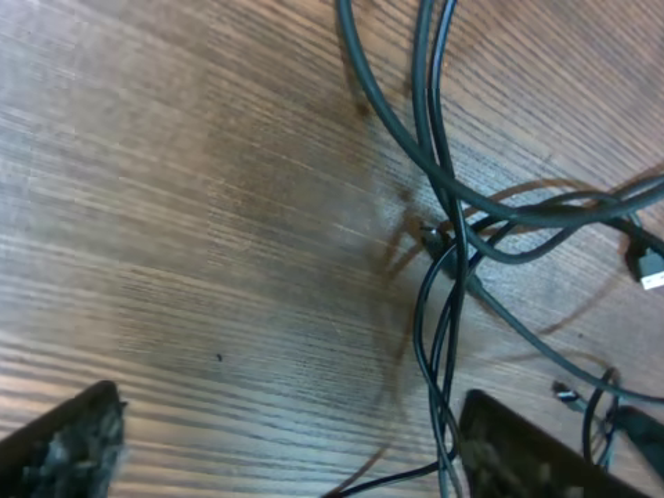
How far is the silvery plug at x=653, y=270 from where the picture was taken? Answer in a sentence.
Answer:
The distance from the camera to the silvery plug at x=653, y=270 comes out to 23.9 cm.
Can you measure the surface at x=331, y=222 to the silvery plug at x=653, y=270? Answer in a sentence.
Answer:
The vector from the surface at x=331, y=222 to the silvery plug at x=653, y=270 has a length of 18.2 cm.
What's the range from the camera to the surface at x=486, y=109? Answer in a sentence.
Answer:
The camera is separated from the surface at x=486, y=109 by 16.8 cm.
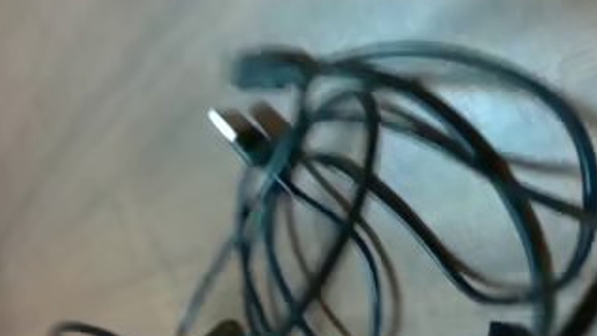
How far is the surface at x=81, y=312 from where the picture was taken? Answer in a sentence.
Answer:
The distance from the camera to the surface at x=81, y=312 comes out to 47.0 cm.
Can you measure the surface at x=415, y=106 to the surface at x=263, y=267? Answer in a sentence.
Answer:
The vector from the surface at x=415, y=106 to the surface at x=263, y=267 has a length of 11.8 cm.
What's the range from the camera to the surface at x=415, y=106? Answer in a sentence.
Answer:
The camera is separated from the surface at x=415, y=106 by 18.3 cm.
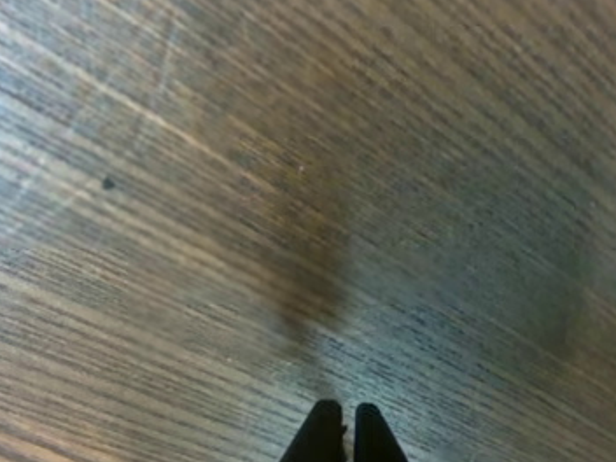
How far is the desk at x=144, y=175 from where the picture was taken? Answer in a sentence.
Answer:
The distance from the camera to the desk at x=144, y=175 comes out to 8.8 cm.
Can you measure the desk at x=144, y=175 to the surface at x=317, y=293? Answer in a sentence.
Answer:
The vector from the desk at x=144, y=175 to the surface at x=317, y=293 has a length of 3.5 cm.
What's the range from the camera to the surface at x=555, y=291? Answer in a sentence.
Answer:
The camera is separated from the surface at x=555, y=291 by 10.6 cm.
